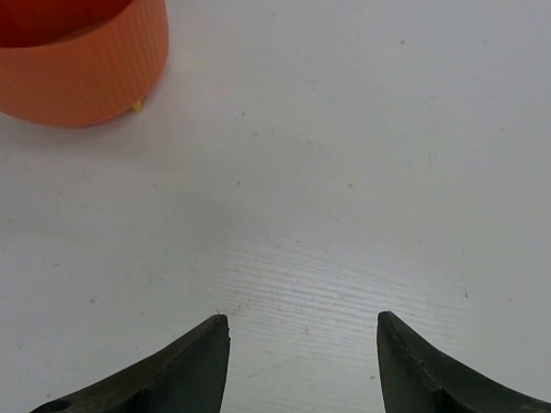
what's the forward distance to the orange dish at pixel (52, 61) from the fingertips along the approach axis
15.7 cm

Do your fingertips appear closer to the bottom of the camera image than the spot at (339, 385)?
no

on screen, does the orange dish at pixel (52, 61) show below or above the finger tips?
above

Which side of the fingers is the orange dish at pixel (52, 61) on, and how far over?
13.9 cm to the left

